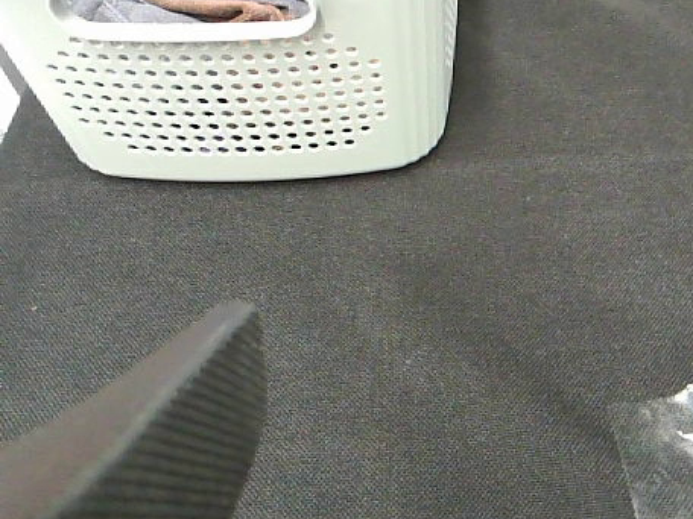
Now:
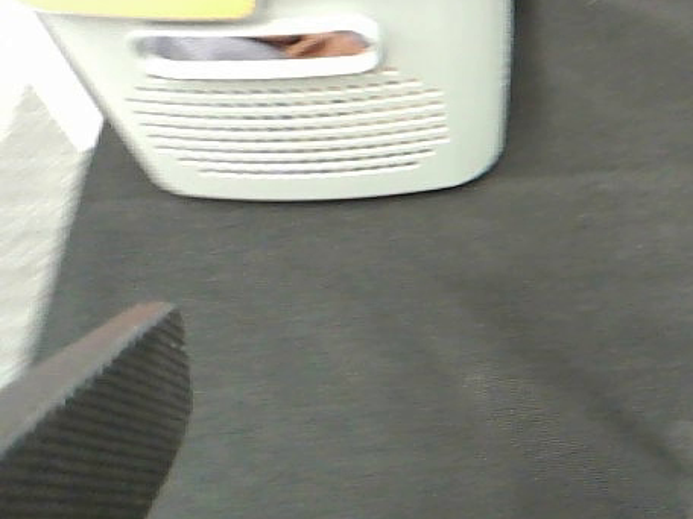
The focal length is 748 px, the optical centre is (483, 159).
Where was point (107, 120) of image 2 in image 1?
[25, 96]
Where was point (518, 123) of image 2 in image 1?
[464, 106]
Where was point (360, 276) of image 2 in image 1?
[295, 258]
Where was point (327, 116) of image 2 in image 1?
[261, 86]
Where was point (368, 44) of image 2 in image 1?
[304, 7]
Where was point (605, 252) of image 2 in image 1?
[549, 234]
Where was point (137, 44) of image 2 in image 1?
[56, 3]
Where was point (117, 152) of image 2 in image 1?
[36, 130]
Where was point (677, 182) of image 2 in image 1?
[622, 166]
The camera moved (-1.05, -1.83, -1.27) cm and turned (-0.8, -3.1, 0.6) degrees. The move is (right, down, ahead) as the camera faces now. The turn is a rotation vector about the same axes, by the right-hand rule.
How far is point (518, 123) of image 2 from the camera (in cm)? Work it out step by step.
Match in image 1: (464, 106)
Lens distortion: small
Corrected for the turn = (464, 106) rotated by (0.8, 3.1, -0.6) degrees = (504, 95)
Parallax in y = 95 - 123 = -28 px
Pixels from centre = 95 - 159 = -64 px
Depth = (focal length * move down - pixels from centre * move ahead) / parallax = (748 * (-1.83) - (-64) * (-1.27)) / (-28) = (-1368.84 - 81.28) / (-28) = -1450.12 / (-28) = 51.8 cm
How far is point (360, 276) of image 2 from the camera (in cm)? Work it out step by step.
Match in image 1: (295, 258)
Lens distortion: small
Corrected for the turn = (295, 258) rotated by (0.8, 3.1, -0.6) degrees = (339, 248)
Parallax in y = 248 - 276 = -28 px
Pixels from centre = 248 - 159 = 89 px
Depth = (focal length * move down - pixels from centre * move ahead) / parallax = (748 * (-1.83) - 89 * (-1.27)) / (-28) = (-1368.84 - (-113.03)) / (-28) = -1255.81 / (-28) = 44.9 cm
